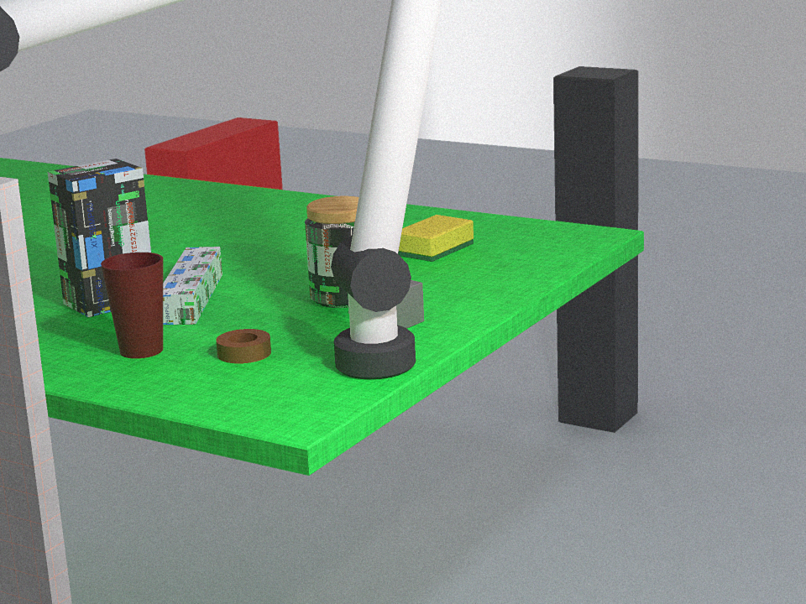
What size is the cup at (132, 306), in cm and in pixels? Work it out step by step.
Real size ≈ 11.9 cm
Edge pixels: (132, 252), (132, 357)
Size in the image = 357 − 252 = 105 px
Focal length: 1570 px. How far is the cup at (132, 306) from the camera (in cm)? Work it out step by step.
Distance from the camera = focal length × real size / size in the image = 1570 × 11.9 / 105 = 177.9 cm
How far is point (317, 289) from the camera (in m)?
1.872
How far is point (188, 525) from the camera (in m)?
3.385
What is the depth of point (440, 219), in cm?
210.3
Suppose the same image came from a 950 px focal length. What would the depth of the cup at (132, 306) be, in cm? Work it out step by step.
Distance from the camera = focal length × real size / size in the image = 950 × 11.9 / 105 = 107.7 cm
